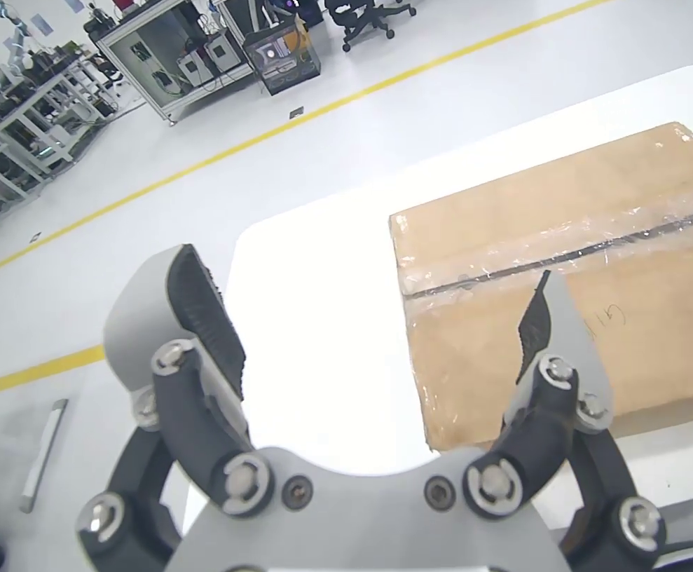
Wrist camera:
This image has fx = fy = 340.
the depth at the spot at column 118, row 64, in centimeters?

About 282.7 centimeters from the camera.

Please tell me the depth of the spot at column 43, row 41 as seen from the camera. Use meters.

4.058 meters or so.

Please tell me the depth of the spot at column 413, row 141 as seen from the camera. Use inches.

Approximately 66.5 inches.

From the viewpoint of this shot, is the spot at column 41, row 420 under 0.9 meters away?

No.

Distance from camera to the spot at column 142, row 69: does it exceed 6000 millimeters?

No.

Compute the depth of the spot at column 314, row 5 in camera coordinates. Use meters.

That's 3.208 meters.

